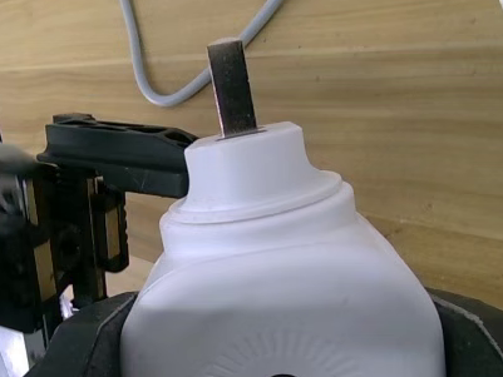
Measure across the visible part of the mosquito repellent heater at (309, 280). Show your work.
True span ≈ 4.6 cm
Edge pixels: (138, 297), (411, 271)
Span in the image = sqrt((411 - 138)^2 + (297 - 271)^2) = 274 px
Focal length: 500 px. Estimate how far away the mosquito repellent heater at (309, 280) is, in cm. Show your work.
Distance = focal length * true span / span in the image = 500 * 4.6 / 274 = 8.4 cm
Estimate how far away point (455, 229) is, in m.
0.216
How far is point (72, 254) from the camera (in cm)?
16.6
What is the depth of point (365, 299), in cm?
7.7
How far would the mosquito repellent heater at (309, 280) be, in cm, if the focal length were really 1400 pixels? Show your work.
Distance = focal length * true span / span in the image = 1400 * 4.6 / 274 = 23.5 cm
